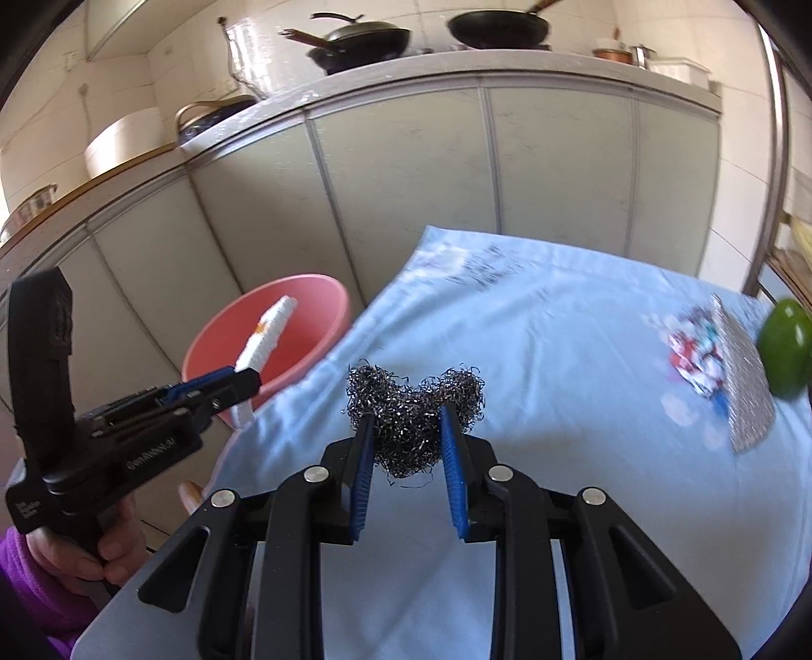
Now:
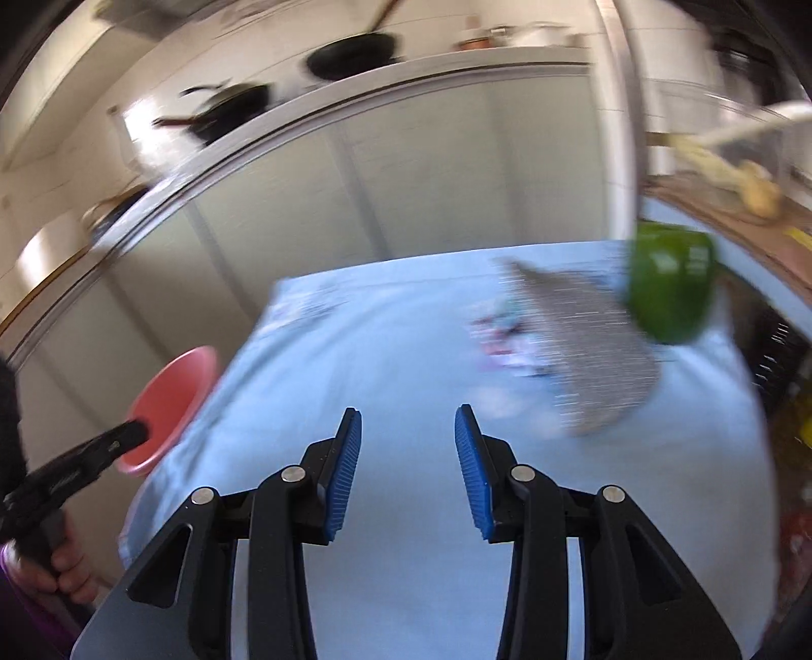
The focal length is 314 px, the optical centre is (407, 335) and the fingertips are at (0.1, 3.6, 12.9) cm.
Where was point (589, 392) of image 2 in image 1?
[745, 420]
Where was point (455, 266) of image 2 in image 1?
[630, 273]
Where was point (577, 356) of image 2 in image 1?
[743, 388]
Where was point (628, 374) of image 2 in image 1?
[763, 412]
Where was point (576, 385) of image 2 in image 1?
[740, 411]
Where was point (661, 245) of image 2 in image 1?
[799, 320]
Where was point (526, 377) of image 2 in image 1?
[697, 395]
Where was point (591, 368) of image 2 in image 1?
[748, 402]
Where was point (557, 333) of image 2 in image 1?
[737, 366]
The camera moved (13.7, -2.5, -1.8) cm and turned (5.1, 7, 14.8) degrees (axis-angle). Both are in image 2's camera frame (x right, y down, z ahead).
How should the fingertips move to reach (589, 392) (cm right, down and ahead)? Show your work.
In image 1: (745, 420)
Lens distortion: too large to triangulate
Depth ≈ 16.7 cm
Right of the camera ≈ 11.2 cm
Down from the camera ≈ 3.5 cm
From the fingertips = (right, down, depth) − fingertips = (11.2, 3.5, 16.7) − (0.1, 3.6, 12.9) = (11.1, -0.1, 3.8) cm
Is that point where the fingertips would close? no
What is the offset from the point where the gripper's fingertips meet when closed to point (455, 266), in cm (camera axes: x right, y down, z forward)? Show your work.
In image 1: (630, 273)
Lens distortion: too large to triangulate
Depth ≈ 33.1 cm
Right of the camera ≈ 5.2 cm
Down from the camera ≈ -7.5 cm
From the fingertips = (right, down, depth) − fingertips = (5.2, -7.5, 33.1) − (0.1, 3.6, 12.9) = (5.1, -11.1, 20.2) cm
Is that point where the fingertips would close? no
